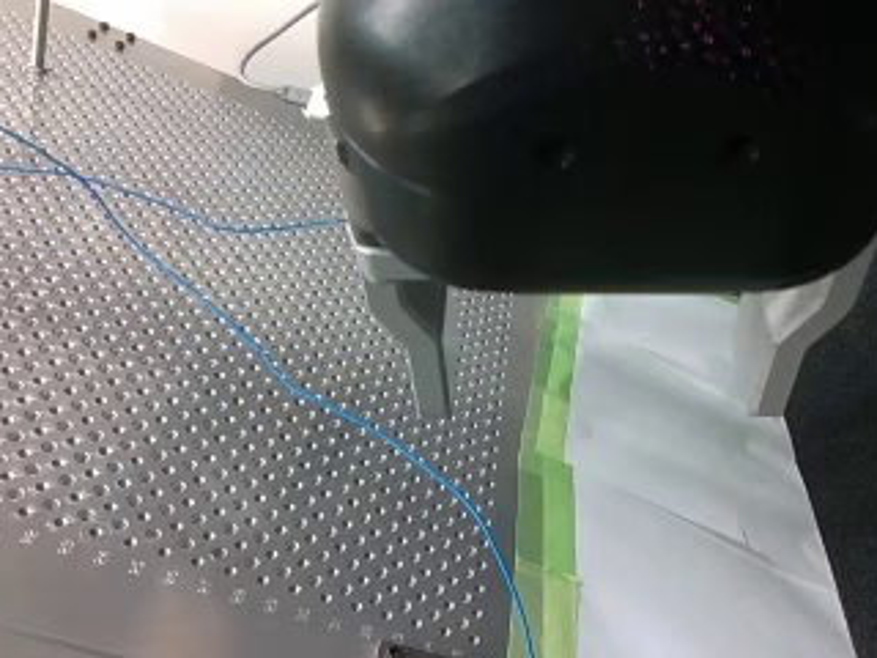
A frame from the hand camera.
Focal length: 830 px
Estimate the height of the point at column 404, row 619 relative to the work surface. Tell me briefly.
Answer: It's 0.000 m up.
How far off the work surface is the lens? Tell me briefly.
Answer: The camera is at 0.457 m.
